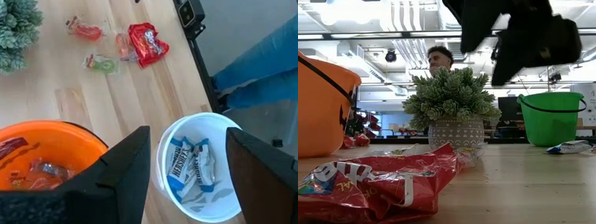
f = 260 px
The white bowl @ 199,170 lies to the gripper's right.
The image puts the white bowl @ 199,170 at a depth of 42.9 cm.
